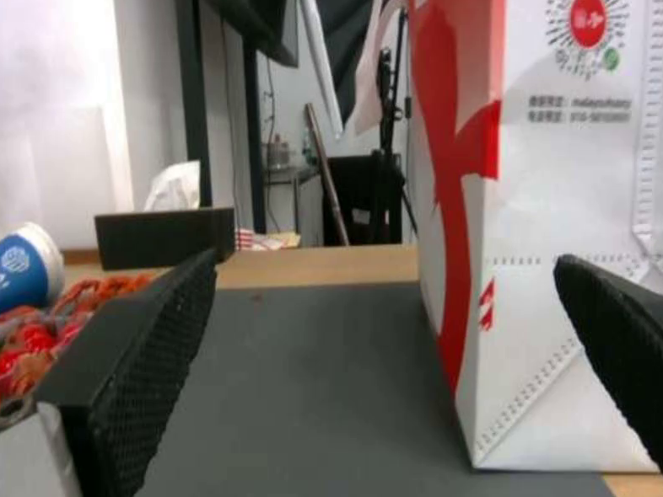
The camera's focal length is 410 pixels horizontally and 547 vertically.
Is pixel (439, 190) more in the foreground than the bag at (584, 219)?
no
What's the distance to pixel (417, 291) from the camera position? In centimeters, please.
55.8 cm
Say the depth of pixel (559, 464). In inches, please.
9.4 in
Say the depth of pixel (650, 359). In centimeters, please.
8.1 cm
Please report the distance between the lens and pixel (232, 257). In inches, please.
32.5 in
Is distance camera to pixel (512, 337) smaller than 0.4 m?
yes
